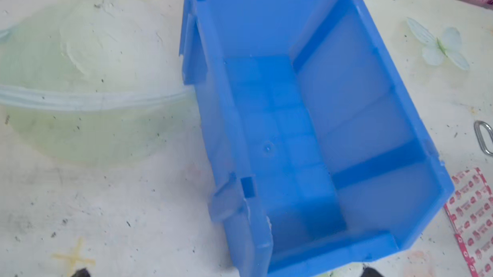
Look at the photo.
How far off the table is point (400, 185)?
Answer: 8.5 centimetres.
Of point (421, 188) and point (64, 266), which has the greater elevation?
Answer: Point (421, 188).
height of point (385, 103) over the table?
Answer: 10.2 centimetres.
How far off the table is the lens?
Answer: 26.0 centimetres.
